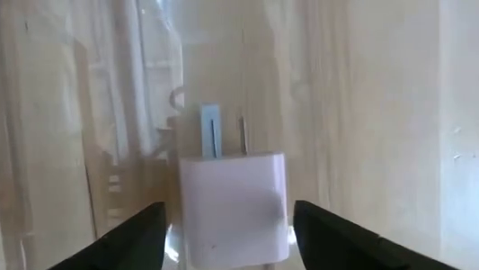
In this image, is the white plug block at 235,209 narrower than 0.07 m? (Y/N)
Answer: Y
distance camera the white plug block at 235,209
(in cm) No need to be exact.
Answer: It's about 12 cm away.
